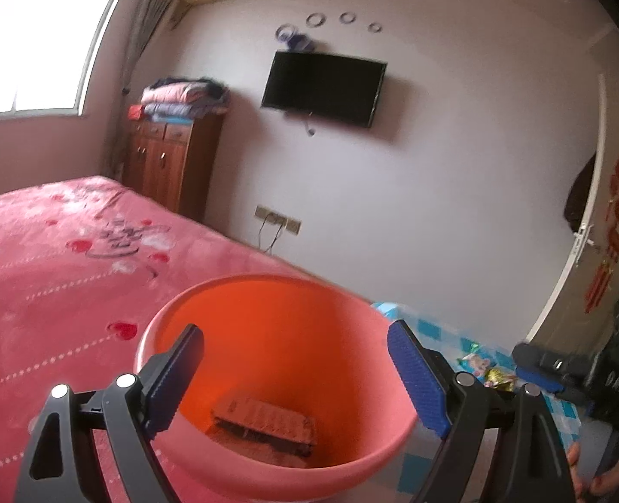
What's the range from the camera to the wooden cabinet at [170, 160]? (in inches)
64 inches.
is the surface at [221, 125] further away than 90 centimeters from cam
Yes.
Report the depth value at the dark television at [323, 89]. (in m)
1.33 meters.
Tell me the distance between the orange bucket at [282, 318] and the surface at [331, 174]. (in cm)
139 centimeters.
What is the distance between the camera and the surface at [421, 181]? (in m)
1.35 meters.
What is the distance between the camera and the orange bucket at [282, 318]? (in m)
0.28 meters.
